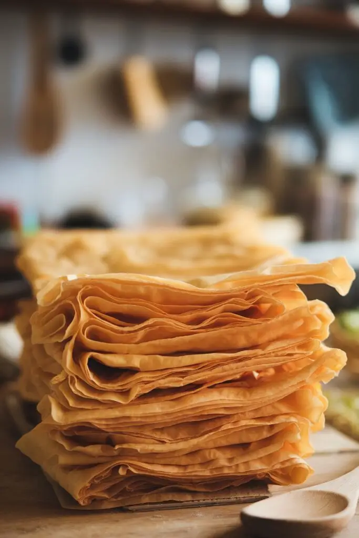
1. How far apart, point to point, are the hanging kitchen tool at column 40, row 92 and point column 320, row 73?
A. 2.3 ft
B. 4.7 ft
A. 2.3 ft
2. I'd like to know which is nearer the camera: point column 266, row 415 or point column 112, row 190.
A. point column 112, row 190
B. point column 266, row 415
B. point column 266, row 415
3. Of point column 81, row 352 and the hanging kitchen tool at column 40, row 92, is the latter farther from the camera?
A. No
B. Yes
B. Yes
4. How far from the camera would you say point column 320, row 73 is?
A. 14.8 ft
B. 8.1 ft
B. 8.1 ft
